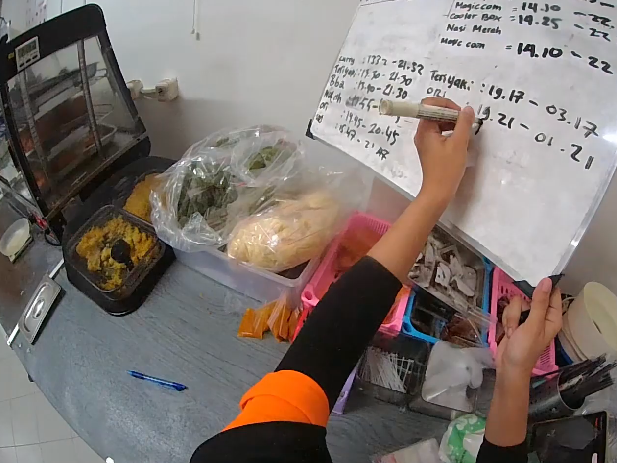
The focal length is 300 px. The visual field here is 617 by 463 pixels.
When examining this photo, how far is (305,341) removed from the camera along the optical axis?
293 millimetres

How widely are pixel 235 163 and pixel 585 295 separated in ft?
2.676

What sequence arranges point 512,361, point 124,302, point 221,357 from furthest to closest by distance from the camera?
point 124,302
point 221,357
point 512,361

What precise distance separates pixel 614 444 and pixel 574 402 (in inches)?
7.70

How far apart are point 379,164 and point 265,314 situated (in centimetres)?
34.0

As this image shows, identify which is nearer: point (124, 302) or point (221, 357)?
point (221, 357)

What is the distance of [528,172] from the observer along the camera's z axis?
0.243 m

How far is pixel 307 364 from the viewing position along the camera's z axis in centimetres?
28.3

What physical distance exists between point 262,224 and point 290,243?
6.7 centimetres

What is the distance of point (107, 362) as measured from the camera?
1.610 feet

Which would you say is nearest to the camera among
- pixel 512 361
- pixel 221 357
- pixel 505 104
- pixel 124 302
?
pixel 512 361

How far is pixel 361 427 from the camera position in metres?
0.440

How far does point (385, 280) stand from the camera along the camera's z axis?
0.309 metres

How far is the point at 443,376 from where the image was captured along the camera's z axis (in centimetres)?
45.0

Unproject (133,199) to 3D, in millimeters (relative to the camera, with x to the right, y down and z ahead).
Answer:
(-506, -102, 754)

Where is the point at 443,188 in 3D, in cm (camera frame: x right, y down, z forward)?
(13.3, -4.6, 27.7)

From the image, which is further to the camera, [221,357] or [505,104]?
[221,357]

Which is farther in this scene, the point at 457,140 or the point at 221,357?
the point at 221,357

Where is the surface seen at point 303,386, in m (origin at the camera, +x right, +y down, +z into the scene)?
(-0.008, 0.129, 0.230)

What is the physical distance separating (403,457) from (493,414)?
0.255 m

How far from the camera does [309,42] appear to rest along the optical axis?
2.657 ft

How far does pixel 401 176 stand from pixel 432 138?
0.423 ft

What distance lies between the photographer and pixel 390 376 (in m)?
0.505
